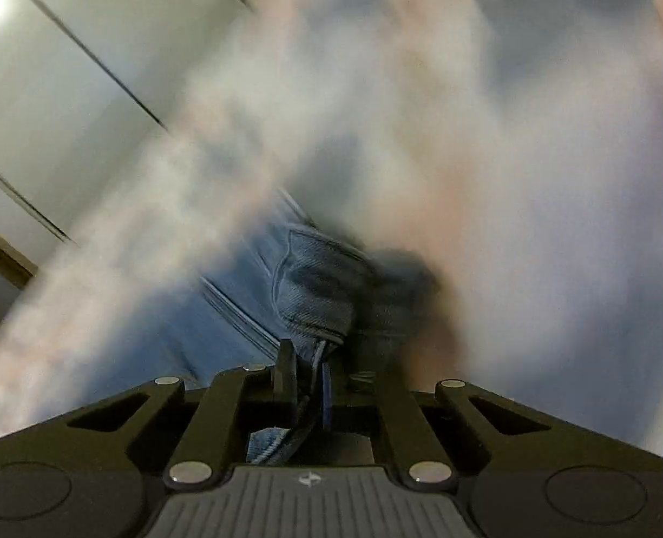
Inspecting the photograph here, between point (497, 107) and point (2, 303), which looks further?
point (2, 303)

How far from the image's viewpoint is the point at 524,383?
5.21 inches

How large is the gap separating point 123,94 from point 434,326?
212.4cm

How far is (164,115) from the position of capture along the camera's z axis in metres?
1.858

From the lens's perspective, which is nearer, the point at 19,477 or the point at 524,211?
the point at 19,477

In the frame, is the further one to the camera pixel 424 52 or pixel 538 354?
pixel 424 52

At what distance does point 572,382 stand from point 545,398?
0.012 metres

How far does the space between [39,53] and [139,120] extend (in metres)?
0.715

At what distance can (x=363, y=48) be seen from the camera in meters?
0.316

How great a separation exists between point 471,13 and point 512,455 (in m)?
0.265

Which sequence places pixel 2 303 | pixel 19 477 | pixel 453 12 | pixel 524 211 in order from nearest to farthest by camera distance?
1. pixel 19 477
2. pixel 524 211
3. pixel 453 12
4. pixel 2 303

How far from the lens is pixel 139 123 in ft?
5.965

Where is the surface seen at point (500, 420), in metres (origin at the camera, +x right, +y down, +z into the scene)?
(0.036, 0.032, 0.073)

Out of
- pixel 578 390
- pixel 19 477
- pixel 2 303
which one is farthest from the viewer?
pixel 2 303

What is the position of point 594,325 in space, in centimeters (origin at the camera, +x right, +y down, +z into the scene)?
(10.1, 2.2, 12.6)

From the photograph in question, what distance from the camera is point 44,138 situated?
5.308 feet

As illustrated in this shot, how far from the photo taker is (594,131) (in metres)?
0.147

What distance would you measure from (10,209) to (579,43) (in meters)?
2.449

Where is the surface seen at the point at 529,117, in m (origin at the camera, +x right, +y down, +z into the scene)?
(0.101, -0.075, 0.172)

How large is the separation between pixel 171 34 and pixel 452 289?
211.7 centimetres

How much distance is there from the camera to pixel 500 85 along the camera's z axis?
0.189 meters

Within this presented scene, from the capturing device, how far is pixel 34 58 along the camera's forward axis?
140.6cm

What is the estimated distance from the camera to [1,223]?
5.439 feet
